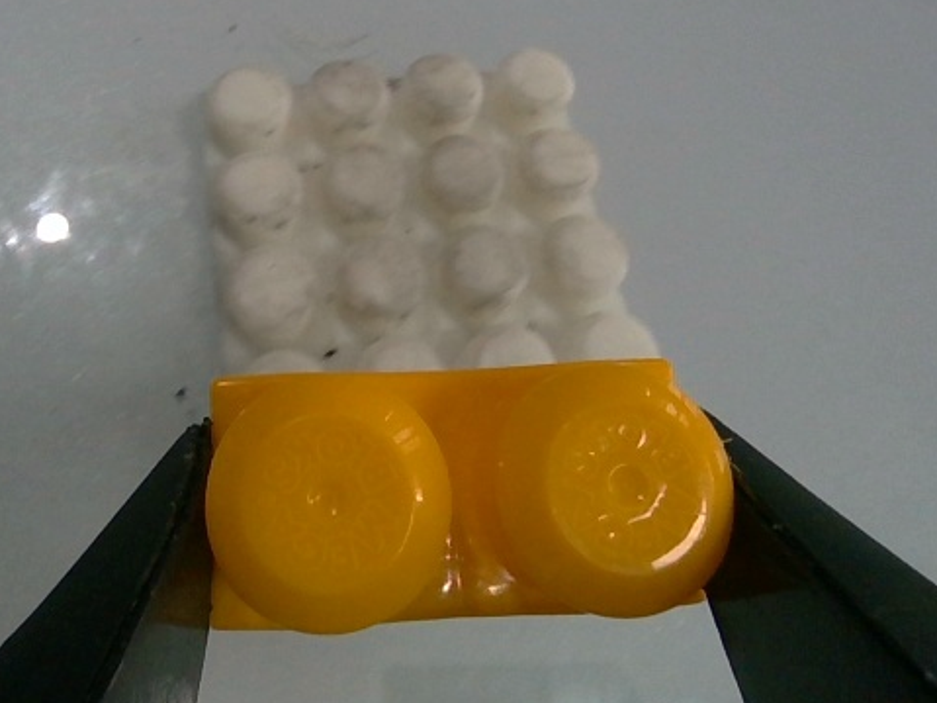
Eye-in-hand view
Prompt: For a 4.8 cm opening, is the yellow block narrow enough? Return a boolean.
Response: true

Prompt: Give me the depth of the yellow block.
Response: 7.8 cm

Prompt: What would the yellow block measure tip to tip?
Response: 5.5 cm

